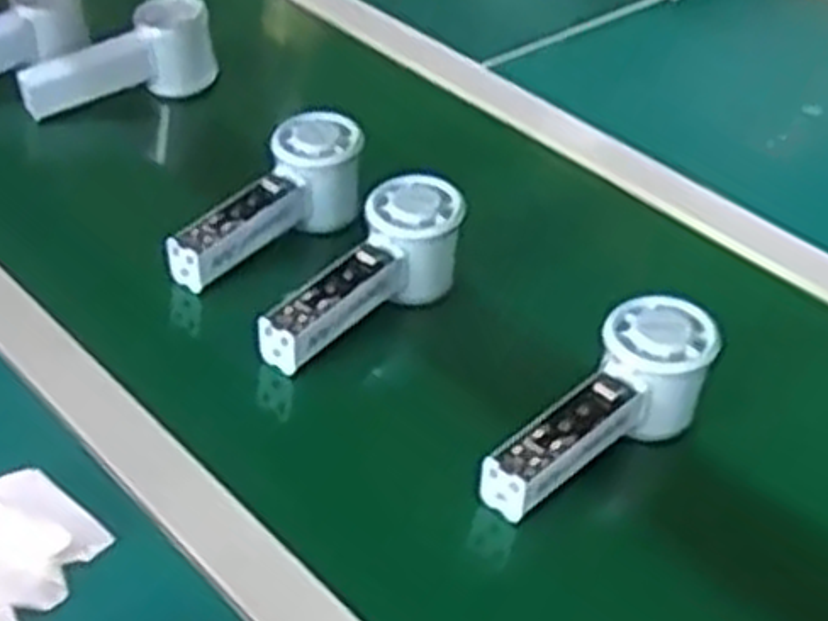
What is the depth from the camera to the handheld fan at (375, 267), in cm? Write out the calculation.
Edges: (452, 185), (284, 377)
Actual span parallel to the image plane: about 15.4 cm
Span in the image = sqrt((452 - 284)^2 + (377 - 185)^2) = 255 px
Focal length: about 1200 px
Depth = focal length * actual span / span in the image = 1200 * 15.4 / 255 = 72.5 cm
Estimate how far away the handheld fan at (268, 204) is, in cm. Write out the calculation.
Edges: (165, 241), (361, 153)
Actual span parallel to the image plane: about 14.0 cm
Span in the image = sqrt((361 - 165)^2 + (241 - 153)^2) = 215 px
Depth = focal length * actual span / span in the image = 1200 * 14.0 / 215 = 78.1 cm
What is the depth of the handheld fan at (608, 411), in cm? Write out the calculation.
Edges: (700, 307), (513, 525)
Actual span parallel to the image plane: about 15.3 cm
Span in the image = sqrt((700 - 513)^2 + (525 - 307)^2) = 287 px
Depth = focal length * actual span / span in the image = 1200 * 15.3 / 287 = 64.0 cm
